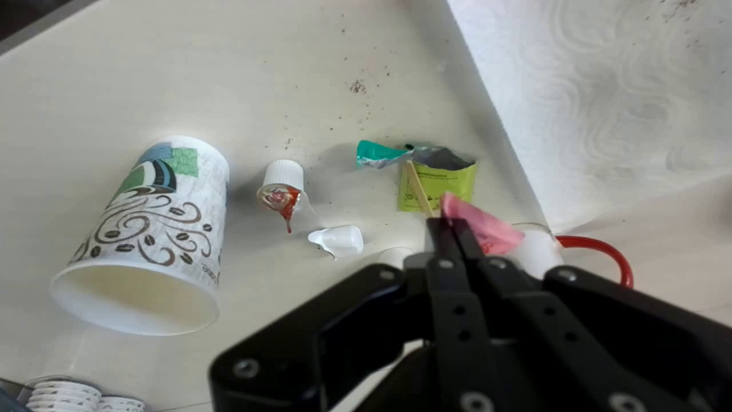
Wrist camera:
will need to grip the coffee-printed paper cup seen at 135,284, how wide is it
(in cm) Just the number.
7.9
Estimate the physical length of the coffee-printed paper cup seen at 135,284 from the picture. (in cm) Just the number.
12.7
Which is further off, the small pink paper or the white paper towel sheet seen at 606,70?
white paper towel sheet
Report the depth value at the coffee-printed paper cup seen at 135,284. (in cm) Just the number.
23.4
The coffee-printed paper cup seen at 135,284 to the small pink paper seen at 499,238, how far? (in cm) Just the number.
19.6
